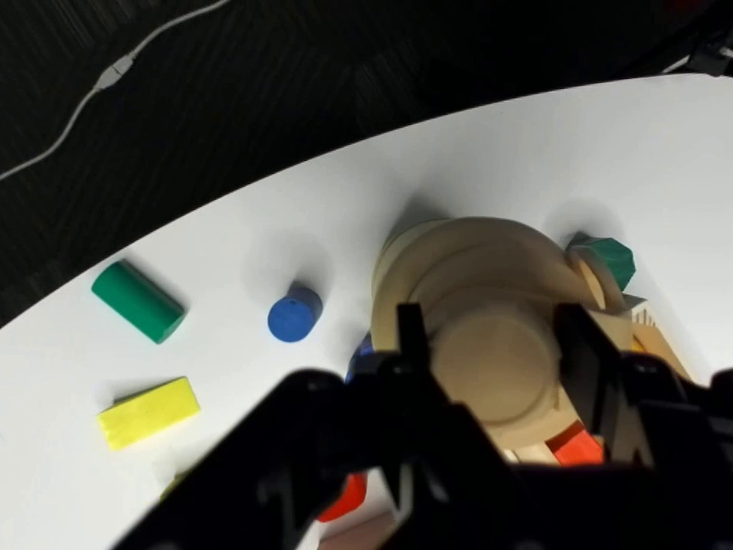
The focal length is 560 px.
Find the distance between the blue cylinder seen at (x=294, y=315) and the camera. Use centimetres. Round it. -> ~37 centimetres
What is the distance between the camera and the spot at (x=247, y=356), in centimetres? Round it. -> ~43 centimetres
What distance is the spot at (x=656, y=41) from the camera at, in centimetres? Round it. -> ~115 centimetres
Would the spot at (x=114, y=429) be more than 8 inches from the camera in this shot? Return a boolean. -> true
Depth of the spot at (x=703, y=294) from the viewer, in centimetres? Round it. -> ~42 centimetres
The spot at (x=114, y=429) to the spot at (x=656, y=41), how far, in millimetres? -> ~1231 millimetres
